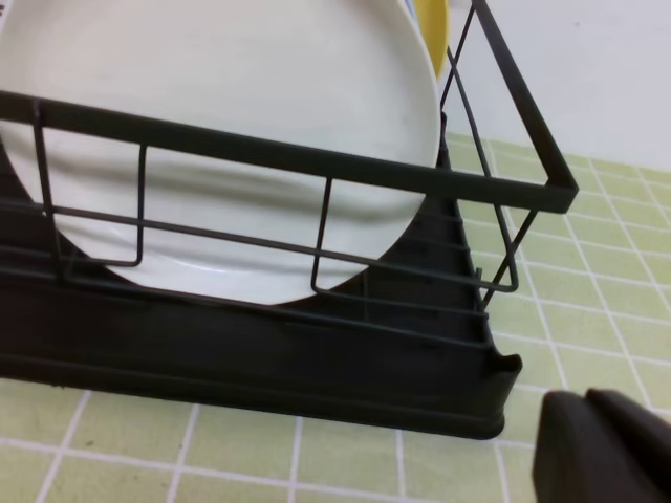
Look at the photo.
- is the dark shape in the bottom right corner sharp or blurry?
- It's blurry and out of focus.
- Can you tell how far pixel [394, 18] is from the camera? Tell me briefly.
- 29.6 cm from the camera.
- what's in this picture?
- A black wire rack holding a large white round dish-like item, standing on a pale green tiled surface with white grout lines.
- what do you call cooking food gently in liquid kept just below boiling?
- Simmering
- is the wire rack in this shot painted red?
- No, the rack is black.
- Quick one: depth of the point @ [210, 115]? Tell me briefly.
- Around 31.2 cm.
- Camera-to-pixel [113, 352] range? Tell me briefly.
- The depth is 29.7 cm.
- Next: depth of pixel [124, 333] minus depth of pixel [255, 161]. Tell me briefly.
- Around 6.0 cm deeper.
